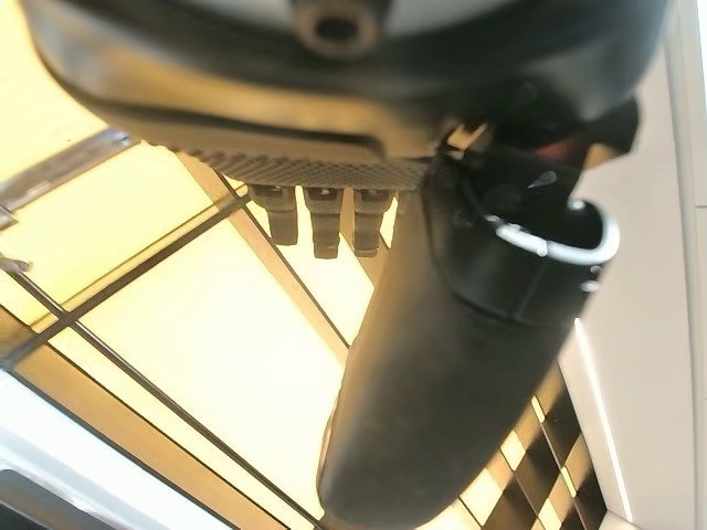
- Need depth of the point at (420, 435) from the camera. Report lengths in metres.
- 0.067 metres.
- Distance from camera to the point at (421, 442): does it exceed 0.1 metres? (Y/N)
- N.
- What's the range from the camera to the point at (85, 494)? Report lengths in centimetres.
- 30.3 centimetres.
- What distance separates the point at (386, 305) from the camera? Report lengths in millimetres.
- 65 millimetres.
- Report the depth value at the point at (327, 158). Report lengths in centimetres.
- 6.5 centimetres.
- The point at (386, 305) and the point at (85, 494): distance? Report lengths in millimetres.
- 398 millimetres.
